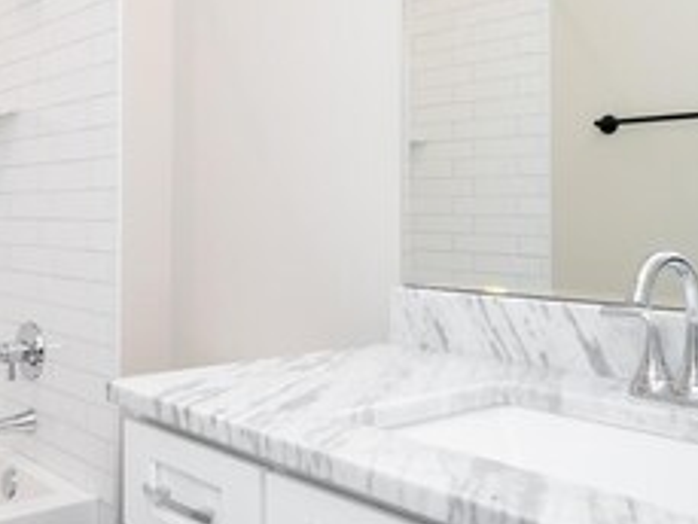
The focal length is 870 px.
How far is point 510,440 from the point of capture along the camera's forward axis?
1.15 m

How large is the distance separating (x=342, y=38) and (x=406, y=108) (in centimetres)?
22

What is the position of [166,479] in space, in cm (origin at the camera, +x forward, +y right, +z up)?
(115, -25, -29)

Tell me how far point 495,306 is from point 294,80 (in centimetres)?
66

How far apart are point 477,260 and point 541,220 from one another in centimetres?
13

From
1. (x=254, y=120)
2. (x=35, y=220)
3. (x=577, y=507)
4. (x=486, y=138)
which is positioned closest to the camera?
(x=577, y=507)

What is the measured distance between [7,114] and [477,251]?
5.21 ft

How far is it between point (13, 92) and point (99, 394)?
0.97 meters

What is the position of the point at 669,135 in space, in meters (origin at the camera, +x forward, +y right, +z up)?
(1.27, 0.45, 0.18)

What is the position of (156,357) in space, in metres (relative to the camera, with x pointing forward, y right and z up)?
(2.06, -0.47, -0.23)

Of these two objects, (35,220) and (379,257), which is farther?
(35,220)

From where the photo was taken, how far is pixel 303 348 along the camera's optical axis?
1.77 metres

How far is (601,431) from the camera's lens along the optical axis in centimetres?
110

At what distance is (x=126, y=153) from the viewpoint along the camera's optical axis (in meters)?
1.99

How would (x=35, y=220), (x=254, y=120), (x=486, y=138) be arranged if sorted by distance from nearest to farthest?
(x=486, y=138) < (x=254, y=120) < (x=35, y=220)

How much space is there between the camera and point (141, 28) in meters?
2.01

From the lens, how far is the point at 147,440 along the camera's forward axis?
1.18 m

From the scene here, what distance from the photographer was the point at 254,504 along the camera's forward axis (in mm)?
990

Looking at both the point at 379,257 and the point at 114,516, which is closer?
the point at 379,257

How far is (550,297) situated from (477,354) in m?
0.15

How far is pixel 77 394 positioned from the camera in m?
2.14

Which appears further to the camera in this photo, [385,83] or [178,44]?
[178,44]

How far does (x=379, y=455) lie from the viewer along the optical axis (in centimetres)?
86
